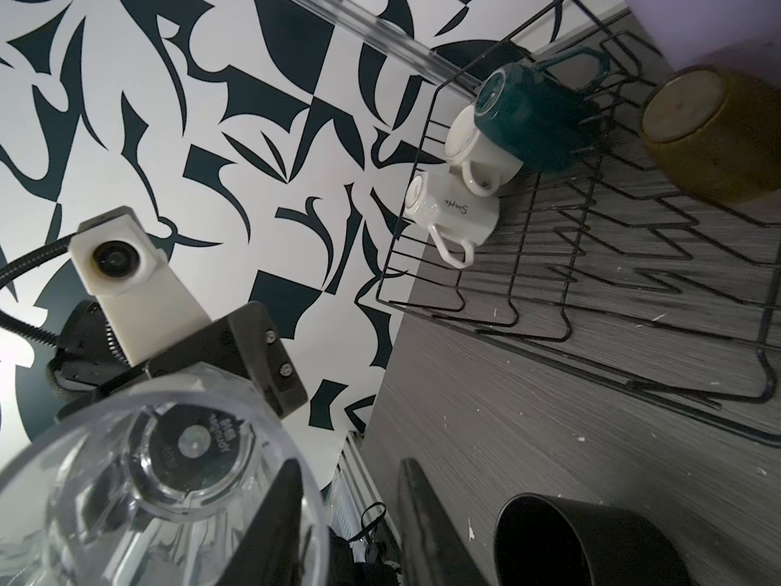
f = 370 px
end effector to the lilac tumbler axial (cm): 20.0
the teal mug at [535, 116] horizontal side vs hand: right
remaining fingertip advance to the teal mug at [535, 116] (cm): 32.6
jaw alignment to the lilac tumbler (cm; count right and up as positive): 22.3, 12.1
the dish rack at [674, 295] offset from the jaw tips along pointing direction (cm): 19.6
